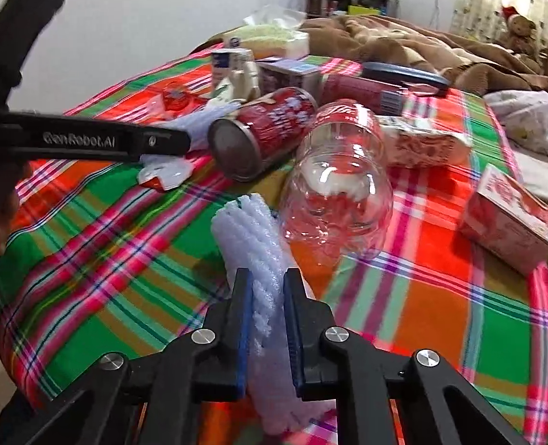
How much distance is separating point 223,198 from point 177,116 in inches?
5.74

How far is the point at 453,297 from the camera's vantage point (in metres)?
0.15

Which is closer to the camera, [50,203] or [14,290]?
[14,290]

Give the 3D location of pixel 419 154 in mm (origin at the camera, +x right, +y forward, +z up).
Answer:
(119, 218, 53)

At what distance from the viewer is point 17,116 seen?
7.8 centimetres

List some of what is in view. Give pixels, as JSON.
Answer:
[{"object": "white foam net sleeve", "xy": [250, 232]}]

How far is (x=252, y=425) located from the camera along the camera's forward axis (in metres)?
0.10

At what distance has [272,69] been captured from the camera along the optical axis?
11.24 inches

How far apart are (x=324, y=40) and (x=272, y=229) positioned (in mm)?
621

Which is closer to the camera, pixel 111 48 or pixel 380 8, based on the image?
pixel 111 48

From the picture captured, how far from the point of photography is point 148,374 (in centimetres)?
6.6

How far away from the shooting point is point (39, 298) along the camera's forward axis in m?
0.13

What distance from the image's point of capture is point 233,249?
5.20 inches

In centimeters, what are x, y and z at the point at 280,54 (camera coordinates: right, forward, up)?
(1.3, 45.0, 28.4)

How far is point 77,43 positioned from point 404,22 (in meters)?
1.68

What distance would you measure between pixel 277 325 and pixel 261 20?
552 mm

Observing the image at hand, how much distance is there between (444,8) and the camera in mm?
1723

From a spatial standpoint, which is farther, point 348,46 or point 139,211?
point 348,46
